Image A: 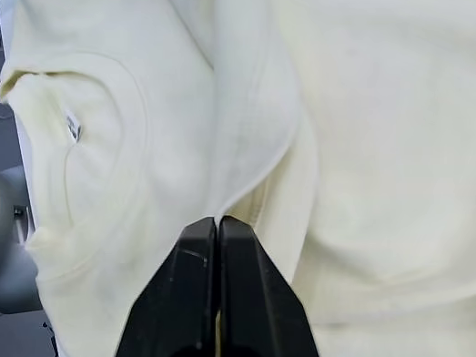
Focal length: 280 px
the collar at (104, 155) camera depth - 6.0 inches
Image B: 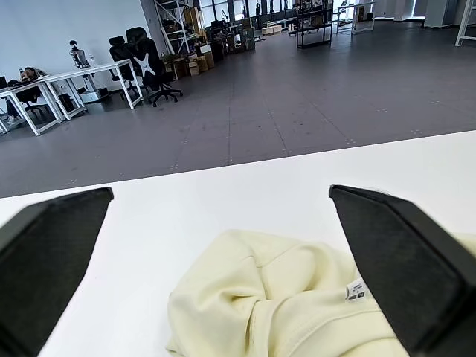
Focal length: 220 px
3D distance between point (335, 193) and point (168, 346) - 8.0 inches
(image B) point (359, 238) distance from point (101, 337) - 10.7 inches
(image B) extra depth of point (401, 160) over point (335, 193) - 11.3 inches
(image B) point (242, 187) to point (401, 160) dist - 10.7 inches
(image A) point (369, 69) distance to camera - 4.8 inches
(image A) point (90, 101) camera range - 6.5 inches
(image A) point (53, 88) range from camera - 6.9 inches
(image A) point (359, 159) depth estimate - 4.4 inches
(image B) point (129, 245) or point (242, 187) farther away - Point (242, 187)
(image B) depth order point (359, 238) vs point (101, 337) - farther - Point (101, 337)
